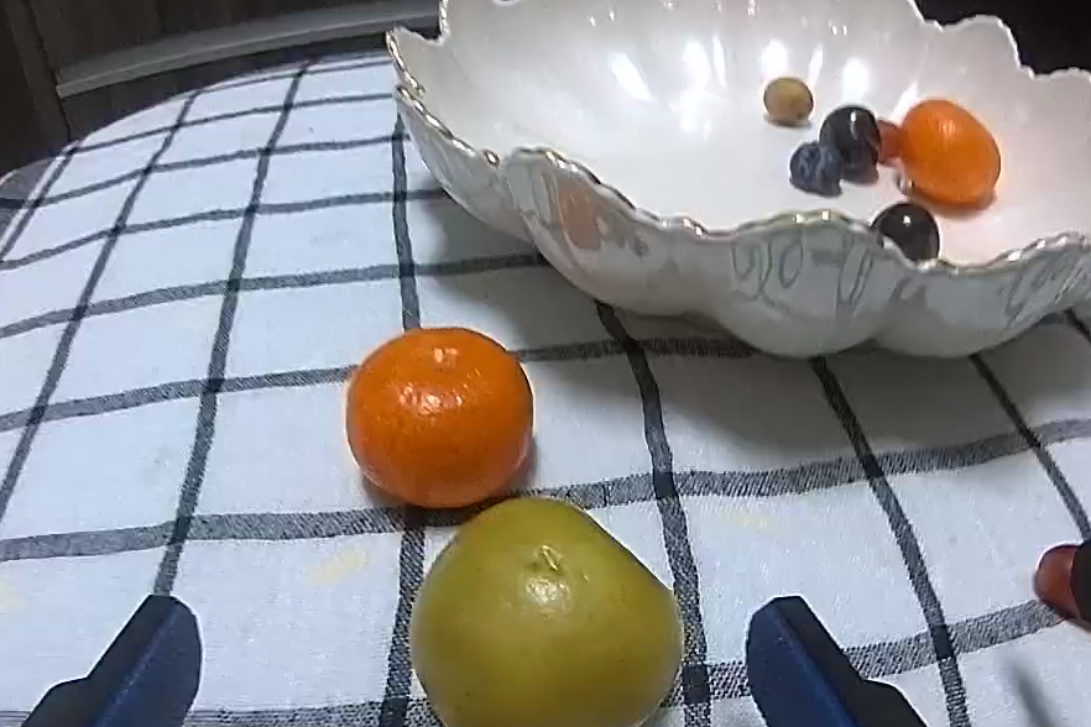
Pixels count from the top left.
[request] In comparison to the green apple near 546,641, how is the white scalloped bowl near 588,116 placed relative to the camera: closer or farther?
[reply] farther
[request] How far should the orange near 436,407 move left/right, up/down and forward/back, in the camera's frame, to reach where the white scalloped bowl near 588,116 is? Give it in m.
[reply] right 0.059 metres / up 0.126 metres / forward 0.149 metres
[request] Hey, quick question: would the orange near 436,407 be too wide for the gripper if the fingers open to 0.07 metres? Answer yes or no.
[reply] no
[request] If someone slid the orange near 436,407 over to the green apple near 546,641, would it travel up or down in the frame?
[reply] down
